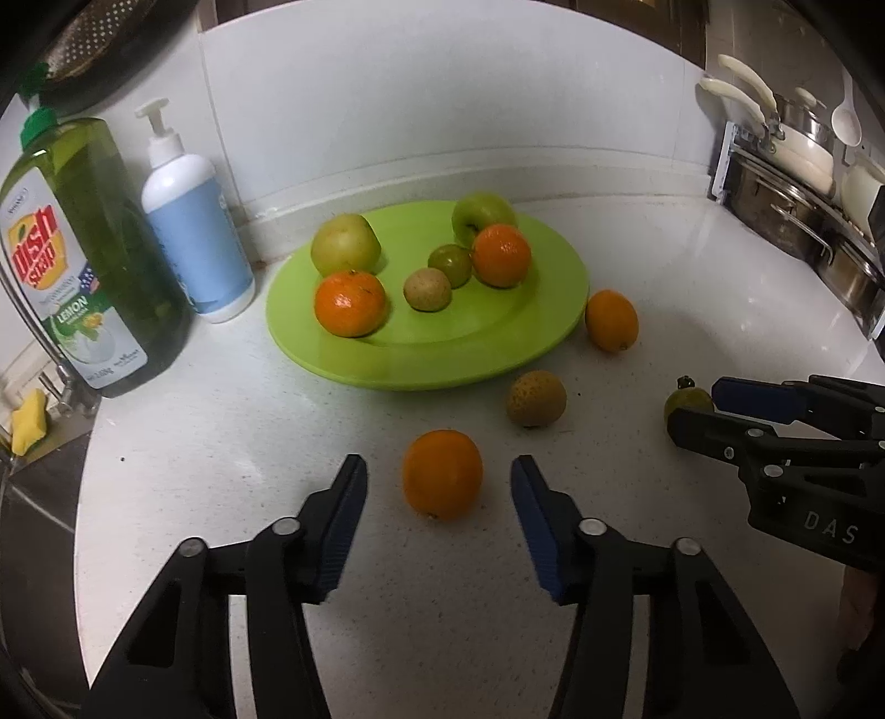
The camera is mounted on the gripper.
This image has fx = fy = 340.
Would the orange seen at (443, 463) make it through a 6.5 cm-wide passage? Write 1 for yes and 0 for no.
1

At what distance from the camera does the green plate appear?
approx. 18.8 cm

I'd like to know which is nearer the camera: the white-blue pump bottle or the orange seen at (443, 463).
the orange

